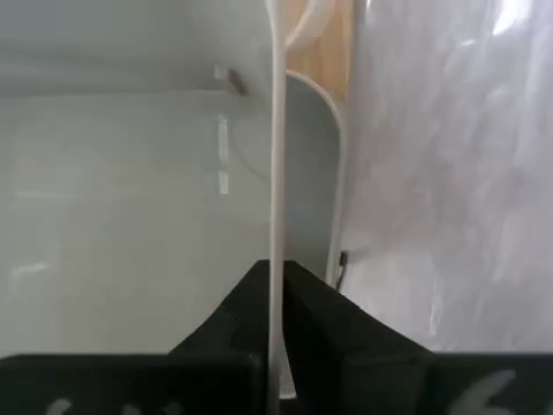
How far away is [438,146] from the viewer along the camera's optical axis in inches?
9.03

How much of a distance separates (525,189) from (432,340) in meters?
0.121

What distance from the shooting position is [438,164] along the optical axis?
9.16 inches

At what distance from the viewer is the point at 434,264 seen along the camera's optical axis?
0.836 feet

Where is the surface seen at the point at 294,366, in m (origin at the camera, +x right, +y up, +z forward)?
(0.004, -0.037, 0.086)

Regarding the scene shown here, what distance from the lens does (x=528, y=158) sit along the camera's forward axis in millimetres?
219

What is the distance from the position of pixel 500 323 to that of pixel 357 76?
0.186 meters

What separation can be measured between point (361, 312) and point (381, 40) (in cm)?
18.8

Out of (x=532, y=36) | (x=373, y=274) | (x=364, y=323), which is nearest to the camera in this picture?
(x=364, y=323)

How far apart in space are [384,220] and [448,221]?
3.8 cm

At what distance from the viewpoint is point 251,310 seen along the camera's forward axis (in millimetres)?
72

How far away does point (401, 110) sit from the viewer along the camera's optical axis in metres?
0.228

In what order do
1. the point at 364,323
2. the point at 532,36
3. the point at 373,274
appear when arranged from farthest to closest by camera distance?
the point at 373,274
the point at 532,36
the point at 364,323

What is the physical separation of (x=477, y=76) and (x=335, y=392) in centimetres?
20.6

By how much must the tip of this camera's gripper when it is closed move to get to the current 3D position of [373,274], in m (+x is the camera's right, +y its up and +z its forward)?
(0.068, -0.028, 0.160)

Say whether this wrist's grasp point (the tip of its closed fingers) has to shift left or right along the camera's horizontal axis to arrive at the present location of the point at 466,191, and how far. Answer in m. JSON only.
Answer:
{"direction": "right", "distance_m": 0.113}

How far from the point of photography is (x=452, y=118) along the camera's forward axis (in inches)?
8.74

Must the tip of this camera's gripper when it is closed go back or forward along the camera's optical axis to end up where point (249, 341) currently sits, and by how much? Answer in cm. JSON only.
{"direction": "back", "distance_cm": 4.9}

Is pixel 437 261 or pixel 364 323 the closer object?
pixel 364 323

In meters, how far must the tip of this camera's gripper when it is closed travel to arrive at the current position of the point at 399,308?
0.192

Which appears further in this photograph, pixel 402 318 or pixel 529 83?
pixel 402 318

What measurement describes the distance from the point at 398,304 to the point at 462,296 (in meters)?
0.041

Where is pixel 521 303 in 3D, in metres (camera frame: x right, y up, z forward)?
(0.154, -0.061, 0.249)

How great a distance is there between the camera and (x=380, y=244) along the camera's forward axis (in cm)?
26.1

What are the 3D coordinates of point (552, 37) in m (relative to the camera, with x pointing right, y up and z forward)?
(0.136, 0.084, 0.197)

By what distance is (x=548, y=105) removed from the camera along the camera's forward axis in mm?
208
